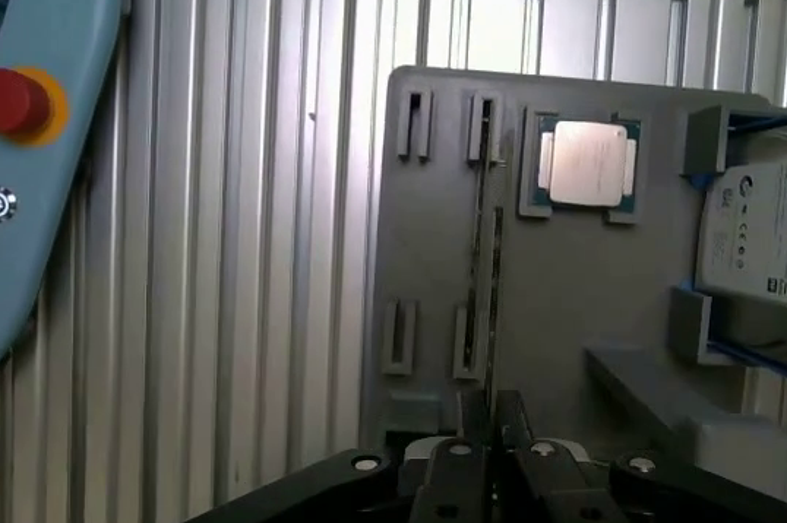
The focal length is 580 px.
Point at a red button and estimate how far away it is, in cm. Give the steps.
Location: (13, 105)
Edges: (13, 70), (13, 133)
Apparent span = 133 - 70 = 63 px
Real span ≈ 2.8 cm
Distance from the camera = focal length * real span / apparent span = 580 * 2.8 / 63 = 25.8 cm
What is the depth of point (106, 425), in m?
0.318
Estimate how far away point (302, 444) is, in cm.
32.2
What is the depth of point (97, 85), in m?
0.276
